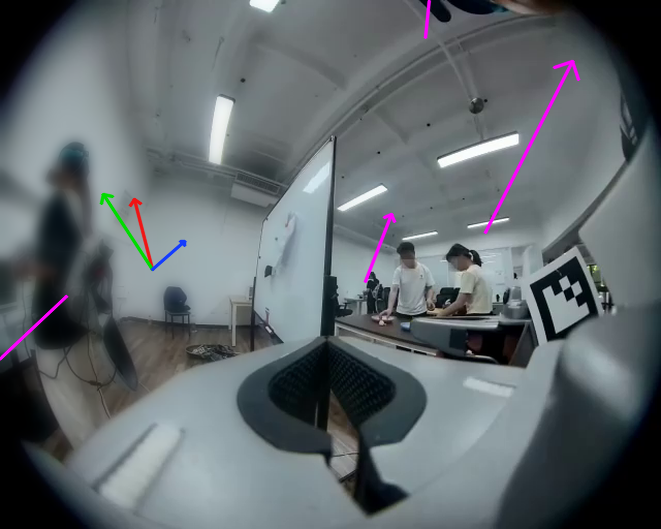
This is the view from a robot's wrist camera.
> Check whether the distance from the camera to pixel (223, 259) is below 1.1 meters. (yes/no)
No
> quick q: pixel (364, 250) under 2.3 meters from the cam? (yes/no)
No
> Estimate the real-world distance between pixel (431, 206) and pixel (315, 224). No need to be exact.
4.9 meters
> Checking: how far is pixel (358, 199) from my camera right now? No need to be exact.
2.8 meters
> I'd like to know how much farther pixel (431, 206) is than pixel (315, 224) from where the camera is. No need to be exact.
3.5 meters
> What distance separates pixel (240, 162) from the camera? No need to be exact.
2.5 meters
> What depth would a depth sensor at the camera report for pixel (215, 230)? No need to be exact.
2.8 meters
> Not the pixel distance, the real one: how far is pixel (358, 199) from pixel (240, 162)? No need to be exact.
2.4 meters
